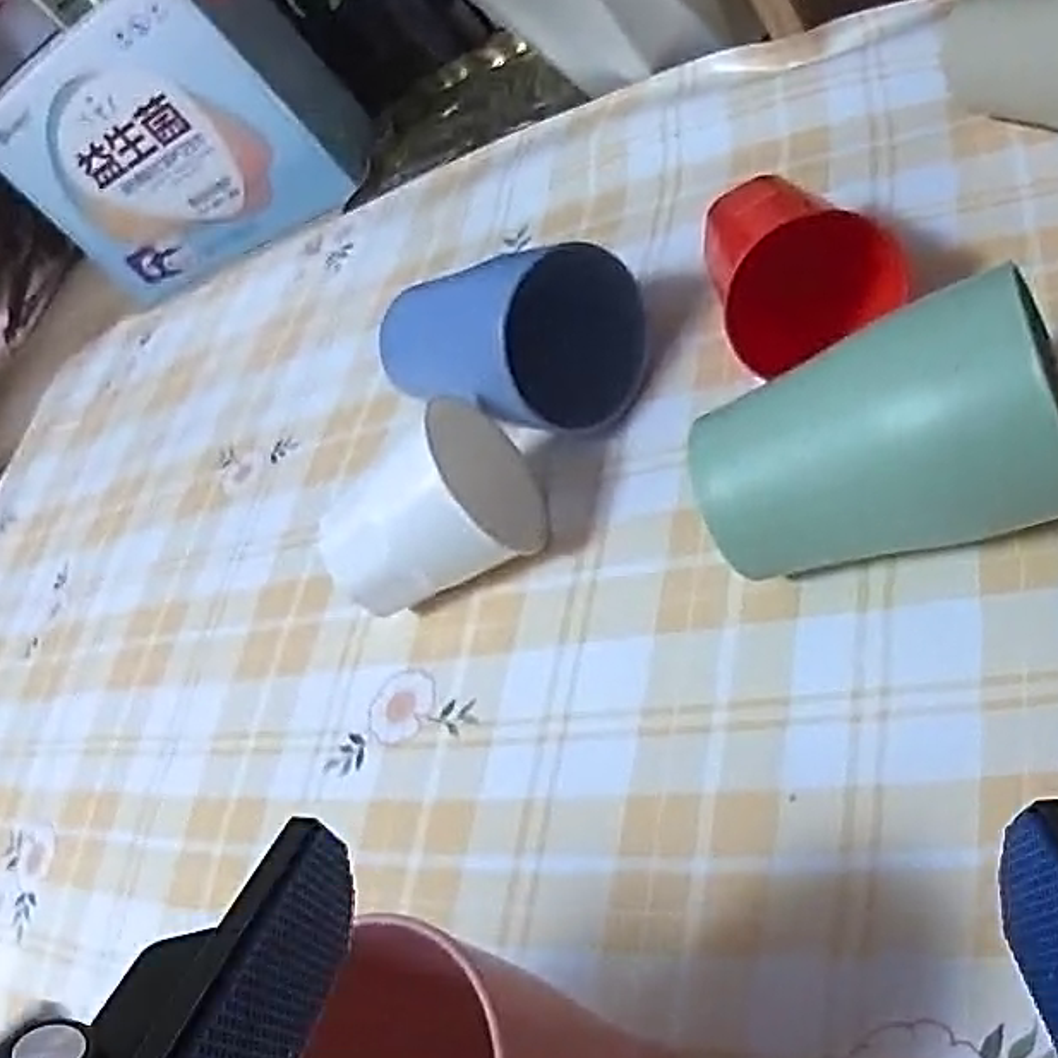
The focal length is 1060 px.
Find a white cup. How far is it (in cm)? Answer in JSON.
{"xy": [448, 503], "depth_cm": 33.9}
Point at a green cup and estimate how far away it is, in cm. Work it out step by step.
Pixel: (925, 432)
Edges: (847, 336), (911, 551)
Span in pixels = √((911 − 847)² + (551 − 336)²) = 224 px
Actual span ≈ 6.0 cm
Distance from the camera = focal length × actual span / span in pixels = 1060 × 6.0 / 224 = 28.4 cm
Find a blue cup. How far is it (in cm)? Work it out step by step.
Pixel: (534, 340)
Edges: (513, 254), (513, 422)
Span in pixels = 422 − 254 = 168 px
Actual span ≈ 5.9 cm
Distance from the camera = focal length × actual span / span in pixels = 1060 × 5.9 / 168 = 37.2 cm
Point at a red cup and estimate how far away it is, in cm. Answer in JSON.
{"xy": [801, 270], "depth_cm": 34.0}
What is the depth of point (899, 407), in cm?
26.1
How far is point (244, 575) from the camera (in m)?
0.467
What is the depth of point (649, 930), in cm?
28.1
